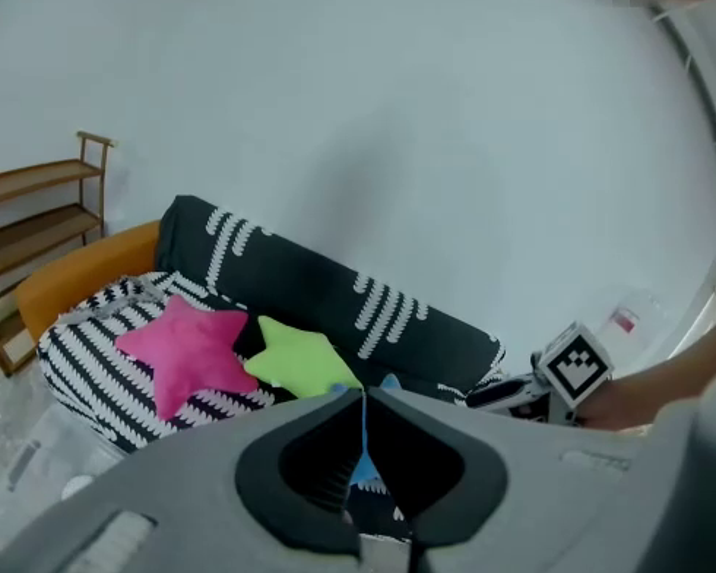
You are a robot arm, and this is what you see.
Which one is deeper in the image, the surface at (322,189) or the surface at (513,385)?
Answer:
The surface at (322,189).
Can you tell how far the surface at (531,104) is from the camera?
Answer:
Approx. 49.4 centimetres.
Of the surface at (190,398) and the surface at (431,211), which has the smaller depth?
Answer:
The surface at (190,398).
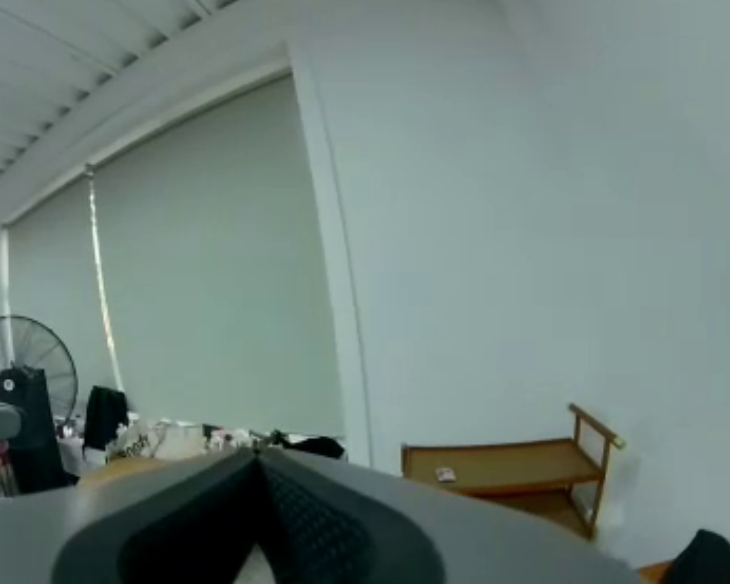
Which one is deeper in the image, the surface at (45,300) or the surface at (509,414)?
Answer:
The surface at (45,300).
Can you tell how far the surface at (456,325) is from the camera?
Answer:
Approx. 131.4 centimetres.
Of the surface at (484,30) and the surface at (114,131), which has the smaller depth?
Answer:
The surface at (484,30).
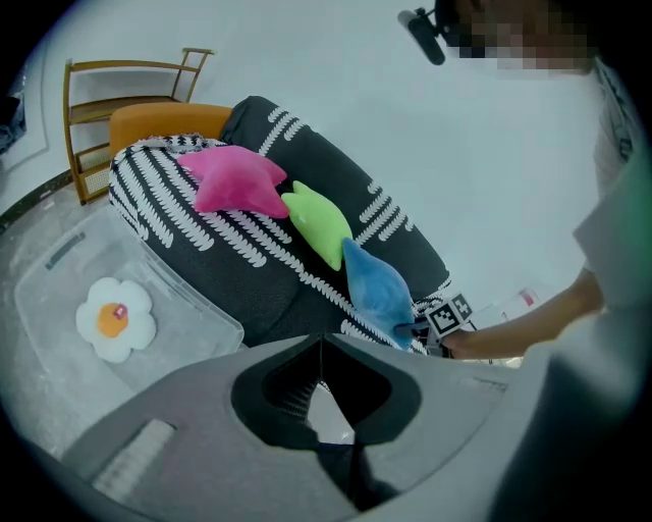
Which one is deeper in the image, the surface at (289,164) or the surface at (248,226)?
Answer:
The surface at (289,164).
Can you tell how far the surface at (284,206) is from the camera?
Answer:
Approx. 40.6 centimetres.
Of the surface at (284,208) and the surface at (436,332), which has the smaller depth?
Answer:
The surface at (436,332).
